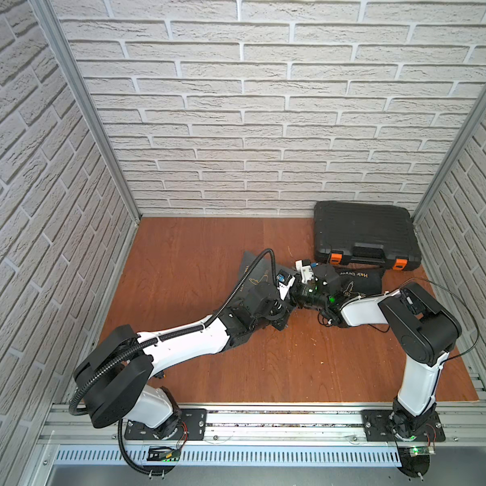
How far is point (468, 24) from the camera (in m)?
0.74
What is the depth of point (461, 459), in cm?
71.9
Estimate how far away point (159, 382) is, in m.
0.83
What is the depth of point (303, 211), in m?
1.24
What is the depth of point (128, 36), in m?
0.77
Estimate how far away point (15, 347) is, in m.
0.66
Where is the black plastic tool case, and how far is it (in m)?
(388, 229), 1.125 m
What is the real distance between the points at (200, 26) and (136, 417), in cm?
90.7
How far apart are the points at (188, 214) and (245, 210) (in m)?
0.25
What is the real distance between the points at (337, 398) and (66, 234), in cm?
87.5
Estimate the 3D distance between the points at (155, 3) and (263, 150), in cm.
48.4
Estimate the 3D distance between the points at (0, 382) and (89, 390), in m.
0.36
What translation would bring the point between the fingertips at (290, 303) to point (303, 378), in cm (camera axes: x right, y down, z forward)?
3.6, 21.0, -0.5
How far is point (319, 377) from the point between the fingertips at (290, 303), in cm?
22.3
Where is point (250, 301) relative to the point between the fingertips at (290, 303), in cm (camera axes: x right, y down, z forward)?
-10.8, -4.5, -20.1
